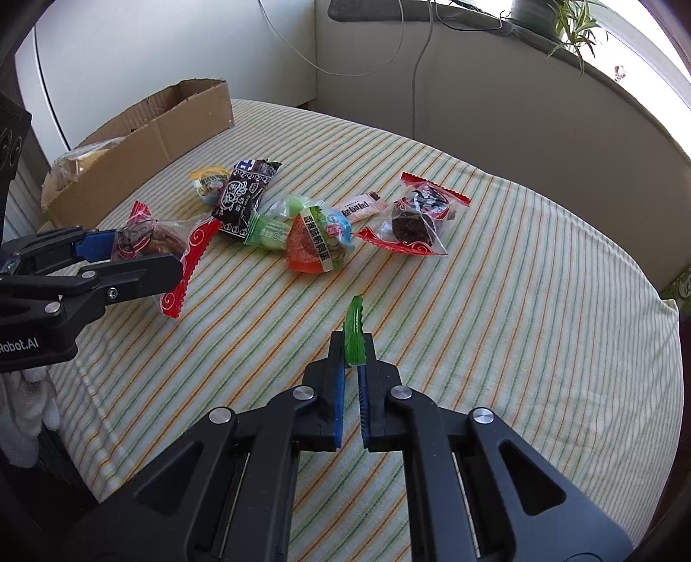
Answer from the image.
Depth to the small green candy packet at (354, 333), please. That's 4.1 in.
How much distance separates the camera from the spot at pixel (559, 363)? It's 4.8 in away.
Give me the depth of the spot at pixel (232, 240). Maybe 6.8 in.
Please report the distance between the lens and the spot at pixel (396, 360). About 5.1 in from the camera.
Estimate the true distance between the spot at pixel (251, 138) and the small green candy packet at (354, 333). The distance is about 10.0 in.
